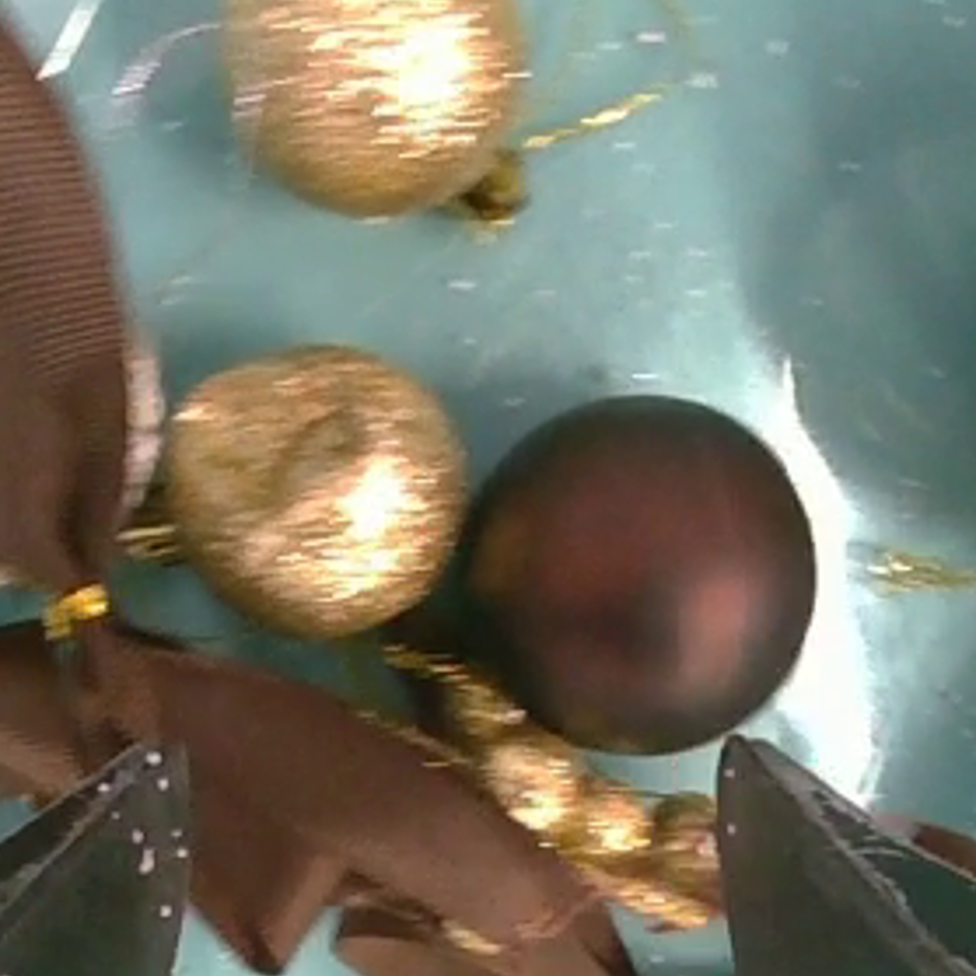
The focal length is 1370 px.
Between saying the dark bauble is on the photo's right and saying it is on the photo's left, which is accurate, the second or the first?
Answer:
the first
Where would the dark bauble land, bottom or top, once the image is given a quarter-turn counterclockwise?
Answer:
top
